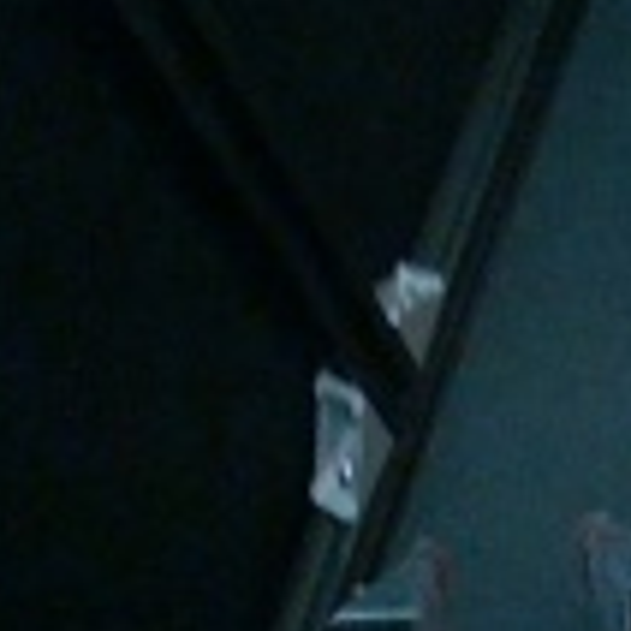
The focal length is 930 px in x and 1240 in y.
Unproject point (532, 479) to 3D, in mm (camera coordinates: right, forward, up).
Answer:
(79, 331, -45)

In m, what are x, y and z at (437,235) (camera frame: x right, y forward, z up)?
(0.048, 0.367, 0.024)

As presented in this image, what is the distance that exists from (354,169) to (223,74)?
85 millimetres

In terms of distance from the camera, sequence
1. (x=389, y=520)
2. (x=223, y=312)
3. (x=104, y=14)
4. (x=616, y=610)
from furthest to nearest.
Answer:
(x=389, y=520), (x=223, y=312), (x=104, y=14), (x=616, y=610)

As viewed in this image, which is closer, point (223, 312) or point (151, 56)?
point (151, 56)

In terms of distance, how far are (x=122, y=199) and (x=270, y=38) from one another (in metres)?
0.063

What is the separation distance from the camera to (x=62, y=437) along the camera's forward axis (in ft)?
0.808

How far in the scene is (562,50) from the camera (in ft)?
1.287

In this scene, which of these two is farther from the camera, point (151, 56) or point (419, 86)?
point (419, 86)

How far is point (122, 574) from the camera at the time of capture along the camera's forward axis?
27.2 cm

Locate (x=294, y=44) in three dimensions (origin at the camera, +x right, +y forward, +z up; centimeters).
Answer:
(-0.5, 29.1, 6.1)

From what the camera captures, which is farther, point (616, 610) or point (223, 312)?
point (223, 312)

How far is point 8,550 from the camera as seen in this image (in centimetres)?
23.9

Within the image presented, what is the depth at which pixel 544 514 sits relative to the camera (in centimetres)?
32.4

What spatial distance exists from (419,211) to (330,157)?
2.45 inches

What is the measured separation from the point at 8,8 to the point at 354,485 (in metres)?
0.168

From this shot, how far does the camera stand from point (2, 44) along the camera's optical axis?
0.214 metres

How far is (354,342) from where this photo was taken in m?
0.321

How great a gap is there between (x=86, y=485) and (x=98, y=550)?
0.016 metres

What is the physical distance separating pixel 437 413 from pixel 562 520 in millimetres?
61

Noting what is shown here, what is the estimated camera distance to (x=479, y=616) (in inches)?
12.61

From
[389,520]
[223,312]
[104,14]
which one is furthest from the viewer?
[389,520]

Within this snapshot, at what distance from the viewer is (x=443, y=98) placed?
365 millimetres
